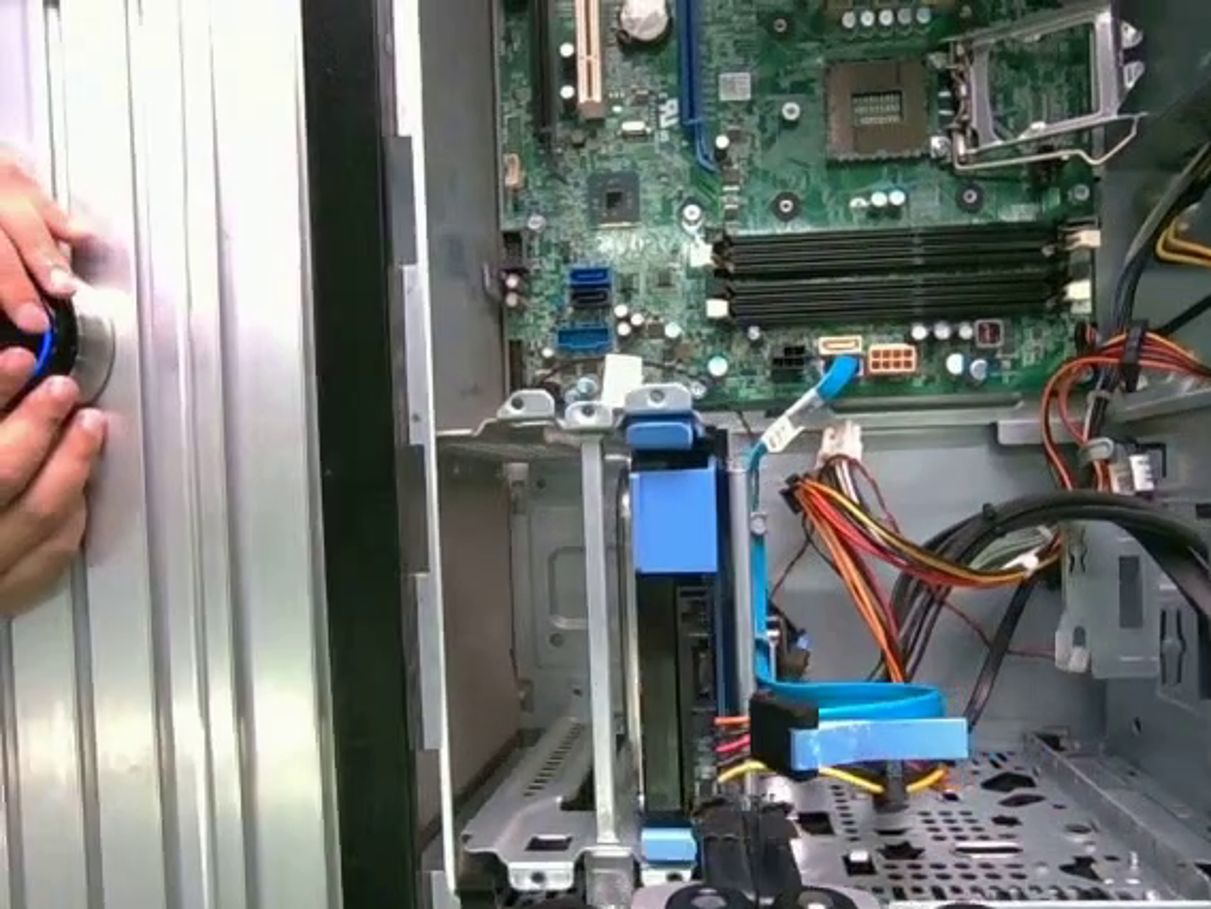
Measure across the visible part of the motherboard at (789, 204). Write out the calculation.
Real size ≈ 24.8 cm
Edges: (504, 204), (1094, 204)
Size in pixels = 1094 - 504 = 590 px
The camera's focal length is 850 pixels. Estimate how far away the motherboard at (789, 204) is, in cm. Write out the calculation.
Distance = focal length × real size / size in pixels = 850 × 24.8 / 590 = 35.7 cm
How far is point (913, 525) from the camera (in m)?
0.364
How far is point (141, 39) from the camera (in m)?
0.388
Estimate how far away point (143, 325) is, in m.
0.394
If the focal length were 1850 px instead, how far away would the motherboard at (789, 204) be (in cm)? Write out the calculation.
Distance = focal length × real size / size in pixels = 1850 × 24.8 / 590 = 77.8 cm
